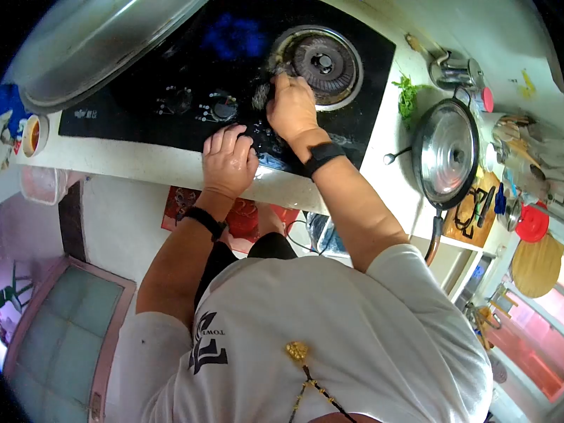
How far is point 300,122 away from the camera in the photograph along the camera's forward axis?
0.325m

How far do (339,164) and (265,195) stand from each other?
0.671 ft

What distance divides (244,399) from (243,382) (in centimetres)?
1.6

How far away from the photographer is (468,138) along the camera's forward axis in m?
0.449

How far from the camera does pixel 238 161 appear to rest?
0.369 metres

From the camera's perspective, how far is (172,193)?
110.8 cm

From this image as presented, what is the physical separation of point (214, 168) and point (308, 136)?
173 mm

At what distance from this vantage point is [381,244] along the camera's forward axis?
0.894 feet

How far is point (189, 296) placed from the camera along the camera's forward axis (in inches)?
10.00

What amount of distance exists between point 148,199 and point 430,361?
1.256 m

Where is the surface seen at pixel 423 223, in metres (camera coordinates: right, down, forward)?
(0.459, 0.031, 0.597)

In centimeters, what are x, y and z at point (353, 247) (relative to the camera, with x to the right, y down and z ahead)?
(10.2, 5.1, 29.7)

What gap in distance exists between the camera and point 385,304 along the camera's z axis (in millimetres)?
185

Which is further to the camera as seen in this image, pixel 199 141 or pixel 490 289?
pixel 490 289

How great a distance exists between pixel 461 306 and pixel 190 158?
6.394ft

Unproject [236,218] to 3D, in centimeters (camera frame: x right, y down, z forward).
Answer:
(-25.8, 4.0, 122.3)

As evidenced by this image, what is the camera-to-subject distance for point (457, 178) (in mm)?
498

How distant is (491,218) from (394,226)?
1.023 meters

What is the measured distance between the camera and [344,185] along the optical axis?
11.38 inches
